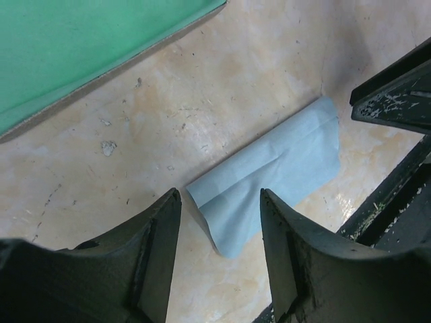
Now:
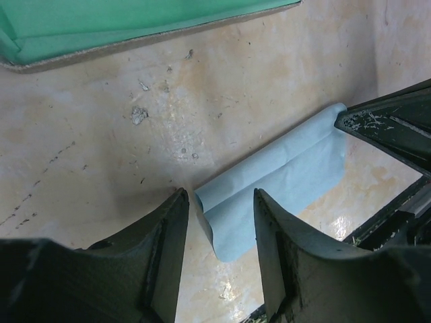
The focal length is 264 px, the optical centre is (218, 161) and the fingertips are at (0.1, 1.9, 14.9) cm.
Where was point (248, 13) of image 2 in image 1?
[176, 31]
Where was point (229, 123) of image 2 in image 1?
[194, 130]
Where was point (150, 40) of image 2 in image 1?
[94, 84]
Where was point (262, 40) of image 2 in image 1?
[205, 47]
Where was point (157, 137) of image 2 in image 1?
[130, 161]
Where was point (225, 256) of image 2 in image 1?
[228, 251]
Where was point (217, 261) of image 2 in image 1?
[221, 258]
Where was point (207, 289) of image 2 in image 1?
[219, 284]
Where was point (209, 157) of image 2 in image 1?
[184, 165]
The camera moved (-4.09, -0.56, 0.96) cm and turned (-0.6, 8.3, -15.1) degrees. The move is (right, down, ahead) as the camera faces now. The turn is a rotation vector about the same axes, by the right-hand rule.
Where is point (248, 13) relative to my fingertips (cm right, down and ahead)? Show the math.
Match in image 1: (176, 31)
Lens distortion: small
Corrected for the turn = (176, 31) rotated by (0.6, -8.3, 15.1) degrees = (173, 13)
Disparity in x = 173 - 248 = -75 px
Pixels from centre = 173 - 218 = -45 px
Depth = (focal length * move right - pixels from centre * move ahead) / disparity = (264 * (-4.09) - (-45) * 0.96) / (-75) = (-1079.76 - (-43.2)) / (-75) = -1036.56 / (-75) = 13.8 cm
Right of the camera = (x - centre x) * depth / focal length = (248 - 218) * 13.8 / 264 = 1.6 cm
Down from the camera = (y - centre y) * depth / focal length = (13 - 161) * 13.8 / 264 = -7.7 cm
Offset = (right, down, depth) - fingertips = (1.6, -7.7, 13.8) - (0.1, 1.9, 14.9) = (1.5, -9.6, -1.1) cm
Between the fingers? no
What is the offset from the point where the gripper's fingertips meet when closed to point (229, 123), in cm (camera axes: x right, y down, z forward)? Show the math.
Match in image 1: (194, 130)
Lens distortion: small
Corrected for the turn = (194, 130) rotated by (0.6, -8.3, 15.1) degrees = (165, 116)
Disparity in x = 165 - 229 = -64 px
Pixels from centre = 165 - 218 = -53 px
Depth = (focal length * move right - pixels from centre * move ahead) / disparity = (264 * (-4.09) - (-53) * 0.96) / (-64) = (-1079.76 - (-50.88)) / (-64) = -1028.88 / (-64) = 16.1 cm
Right of the camera = (x - centre x) * depth / focal length = (229 - 218) * 16.1 / 264 = 0.7 cm
Down from the camera = (y - centre y) * depth / focal length = (123 - 161) * 16.1 / 264 = -2.3 cm
Offset = (right, down, depth) - fingertips = (0.7, -2.3, 16.1) - (0.1, 1.9, 14.9) = (0.6, -4.2, 1.2) cm
Between the fingers? no
